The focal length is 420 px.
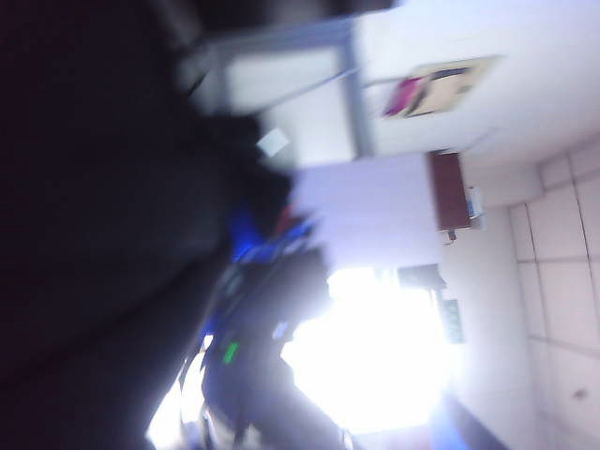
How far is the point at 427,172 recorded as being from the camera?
753 millimetres

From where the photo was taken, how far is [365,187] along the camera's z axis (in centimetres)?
74.7

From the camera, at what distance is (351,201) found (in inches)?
29.27

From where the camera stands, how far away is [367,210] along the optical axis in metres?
0.742

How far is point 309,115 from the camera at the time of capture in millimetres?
876

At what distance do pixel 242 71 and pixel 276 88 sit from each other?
0.244 ft

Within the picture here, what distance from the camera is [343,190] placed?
74.5 cm

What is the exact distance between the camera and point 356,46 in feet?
2.863

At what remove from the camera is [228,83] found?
85.5cm

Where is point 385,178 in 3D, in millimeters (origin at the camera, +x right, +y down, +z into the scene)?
(137, -84, 749)

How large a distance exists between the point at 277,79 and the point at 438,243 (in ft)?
1.481

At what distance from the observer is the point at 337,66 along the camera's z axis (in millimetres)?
867

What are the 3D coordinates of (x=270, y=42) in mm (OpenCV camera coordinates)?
(-76, -370, 860)

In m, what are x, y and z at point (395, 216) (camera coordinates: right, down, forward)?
(0.152, -0.018, 0.742)
